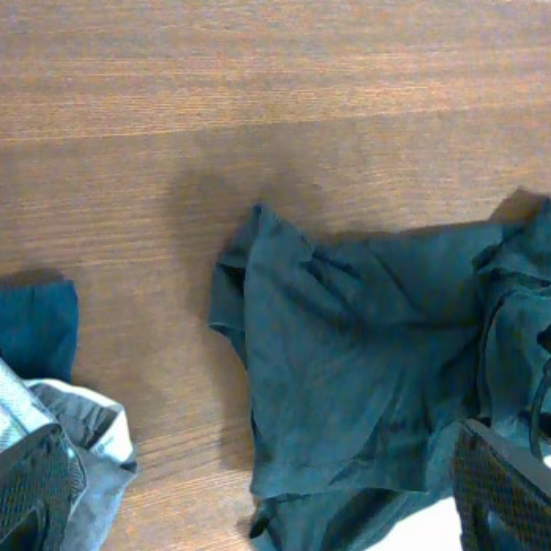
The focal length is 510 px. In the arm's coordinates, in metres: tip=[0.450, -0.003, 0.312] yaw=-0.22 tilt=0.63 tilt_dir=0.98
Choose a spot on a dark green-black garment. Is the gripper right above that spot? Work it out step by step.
Dark green-black garment: pixel (380, 328)
Where the gripper would land: (156, 359)
Gap right in the image ~ 0.186 m
Gap up in the image ~ 0.027 m
Image right, in the arm's axes = (cos(yaw), sin(yaw)) = (cos(-0.22), sin(-0.22)) = (0.976, -0.218)
Image up, in the arm's axes = (-sin(yaw), cos(yaw)) = (0.218, 0.976)
Move = gap right * image right + gap up * image up = 0.186 * (0.976, -0.218) + 0.027 * (0.218, 0.976) = (0.187, -0.014) m
New position = tip + move = (0.450, -0.003) + (0.187, -0.014) = (0.637, -0.017) m
Distance to move = sqrt(0.187**2 + (-0.014)**2) = 0.188 m
Lined up (within 0.02 m)? 0.188 >= 0.02, so no
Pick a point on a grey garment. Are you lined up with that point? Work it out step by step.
Grey garment: pixel (90, 416)
Where the gripper would land: (156, 359)
Gap right in the image ~ -0.046 m
Gap up in the image ~ -0.039 m
Image right, in the arm's axes = (cos(yaw), sin(yaw)) = (cos(-0.22), sin(-0.22)) = (0.976, -0.218)
Image up, in the arm's axes = (-sin(yaw), cos(yaw)) = (0.218, 0.976)
Move = gap right * image right + gap up * image up = -0.046 * (0.976, -0.218) + (-0.039) * (0.218, 0.976) = (-0.053, -0.028) m
New position = tip + move = (0.450, -0.003) + (-0.053, -0.028) = (0.397, -0.031) m
Distance to move = sqrt((-0.053)**2 + (-0.028)**2) = 0.060 m
Lined up (within 0.02 m)? 0.060 >= 0.02, so no
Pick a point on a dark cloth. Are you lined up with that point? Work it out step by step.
Dark cloth: pixel (22, 317)
Where the gripper would land: (156, 359)
Gap right in the image ~ -0.095 m
Gap up in the image ~ 0.031 m
Image right, in the arm's axes = (cos(yaw), sin(yaw)) = (cos(-0.22), sin(-0.22)) = (0.976, -0.218)
Image up, in the arm's axes = (-sin(yaw), cos(yaw)) = (0.218, 0.976)
Move = gap right * image right + gap up * image up = -0.095 * (0.976, -0.218) + 0.031 * (0.218, 0.976) = (-0.086, 0.051) m
New position = tip + move = (0.450, -0.003) + (-0.086, 0.051) = (0.364, 0.048) m
Distance to move = sqrt((-0.086)**2 + 0.051**2) = 0.100 m
Lined up (within 0.02 m)? 0.100 >= 0.02, so no
